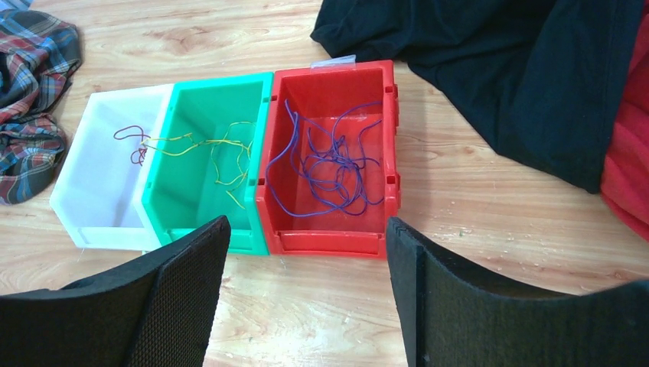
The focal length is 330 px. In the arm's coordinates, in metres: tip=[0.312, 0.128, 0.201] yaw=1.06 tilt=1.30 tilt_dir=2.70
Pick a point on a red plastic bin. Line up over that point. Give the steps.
Red plastic bin: at (325, 91)
Spot straight below the gripper: (363, 280)
Offset right in the image ≈ -0.023 m
Offset up in the image ≈ 0.186 m
Image right, in the arm's axes = (cos(yaw), sin(yaw)) = (cos(1.06), sin(1.06)) = (0.489, 0.872)
Image up, in the arm's axes = (-sin(yaw), cos(yaw)) = (-0.872, 0.489)
Move = offset right × image right + offset up × image up = -0.023 × (0.489, 0.872) + 0.186 × (-0.872, 0.489) = (-0.173, 0.071) m
Target = tip + move = (0.312, 0.128) + (-0.173, 0.071) = (0.139, 0.199) m
Length of the move = √((-0.173)² + 0.071²) = 0.187 m
Lined up before moving (within 0.02 m)? 0.187 ≥ 0.02, so no
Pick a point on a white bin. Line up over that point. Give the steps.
White bin: at (96, 198)
Spot straight below the gripper: (363, 280)
Offset right in the image ≈ -0.311 m
Offset up in the image ≈ 0.099 m
Image right, in the arm's axes = (cos(yaw), sin(yaw)) = (cos(1.06), sin(1.06)) = (0.489, 0.872)
Image up, in the arm's axes = (-sin(yaw), cos(yaw)) = (-0.872, 0.489)
Move = offset right × image right + offset up × image up = -0.311 × (0.489, 0.872) + 0.099 × (-0.872, 0.489) = (-0.238, -0.223) m
Target = tip + move = (0.312, 0.128) + (-0.238, -0.223) = (0.074, -0.095) m
Length of the move = √((-0.238)² + (-0.223)²) = 0.326 m
Lined up before moving (within 0.02 m)? 0.326 ≥ 0.02, so no
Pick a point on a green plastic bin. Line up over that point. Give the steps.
Green plastic bin: at (185, 199)
Spot straight below the gripper: (363, 280)
Offset right in the image ≈ -0.190 m
Offset up in the image ≈ 0.090 m
Image right, in the arm's axes = (cos(yaw), sin(yaw)) = (cos(1.06), sin(1.06)) = (0.489, 0.872)
Image up, in the arm's axes = (-sin(yaw), cos(yaw)) = (-0.872, 0.489)
Move = offset right × image right + offset up × image up = -0.190 × (0.489, 0.872) + 0.090 × (-0.872, 0.489) = (-0.171, -0.122) m
Target = tip + move = (0.312, 0.128) + (-0.171, -0.122) = (0.141, 0.006) m
Length of the move = √((-0.171)² + (-0.122)²) = 0.210 m
Lined up before moving (within 0.02 m)? 0.210 ≥ 0.02, so no
